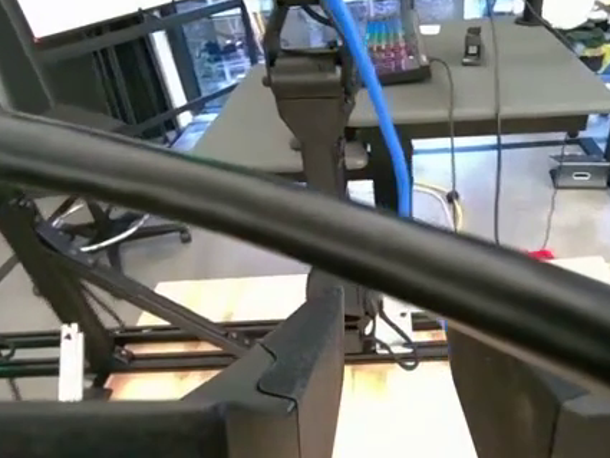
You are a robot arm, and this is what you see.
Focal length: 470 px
Estimate how far from the lens pixel <501, 118> is. (in m) Return JSON. Answer: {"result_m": 0.73}
Which sits closer to the camera, pixel <207, 53> or pixel <583, 46>, in this frame? Return JSON. Answer: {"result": "pixel <583, 46>"}
Find the depth of pixel <119, 243>. (in m) Return JSON. Answer: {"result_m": 2.32}
please estimate depth for pixel <203, 138>
(in m) Return JSON. Answer: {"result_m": 0.98}
Please tell me the depth of pixel <139, 32> as seen from the camera. (in m) Return JSON. Answer: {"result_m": 2.60}
Give me the depth of pixel <184, 112>. (in m) Return JSON. Answer: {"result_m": 3.19}
